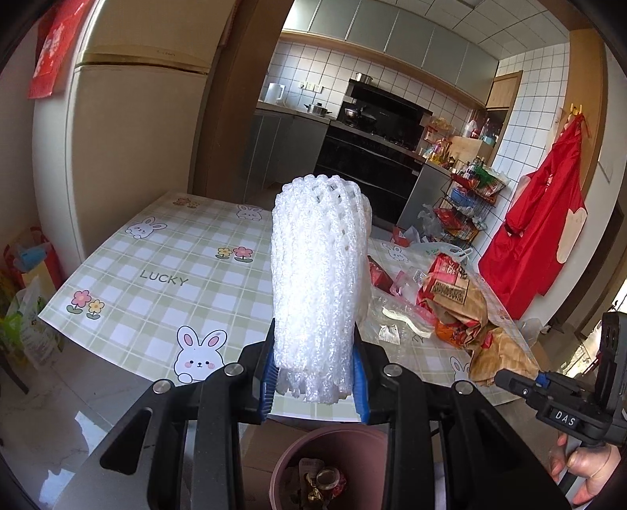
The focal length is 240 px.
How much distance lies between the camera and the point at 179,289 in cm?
36.3

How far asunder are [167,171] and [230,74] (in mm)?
385

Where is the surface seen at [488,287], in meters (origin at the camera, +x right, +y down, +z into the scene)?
(0.707, 0.124, 0.792)

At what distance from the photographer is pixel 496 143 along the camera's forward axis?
142.8 centimetres

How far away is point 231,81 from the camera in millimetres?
647

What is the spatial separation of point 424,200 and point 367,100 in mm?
1175

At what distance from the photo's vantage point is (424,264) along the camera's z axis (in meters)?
0.741

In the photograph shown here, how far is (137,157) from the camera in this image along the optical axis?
1.548ft

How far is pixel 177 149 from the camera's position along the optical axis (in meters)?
0.632

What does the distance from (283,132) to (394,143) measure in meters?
0.950

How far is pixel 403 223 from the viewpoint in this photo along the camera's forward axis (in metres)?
2.172

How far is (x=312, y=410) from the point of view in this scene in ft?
0.876

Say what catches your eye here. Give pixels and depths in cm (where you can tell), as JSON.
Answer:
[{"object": "white foam net sleeve", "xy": [320, 283]}, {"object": "bag", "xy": [472, 310], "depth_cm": 19.3}, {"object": "fridge", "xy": [128, 155], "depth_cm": 43.6}, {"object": "red apron", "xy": [539, 232]}]

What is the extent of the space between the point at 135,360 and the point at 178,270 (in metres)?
0.195

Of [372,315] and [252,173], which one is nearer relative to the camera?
[372,315]

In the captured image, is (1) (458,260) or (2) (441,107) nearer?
(1) (458,260)

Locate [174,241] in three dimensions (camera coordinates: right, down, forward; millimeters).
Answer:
(-295, -31, 460)

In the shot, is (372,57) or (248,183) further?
(372,57)
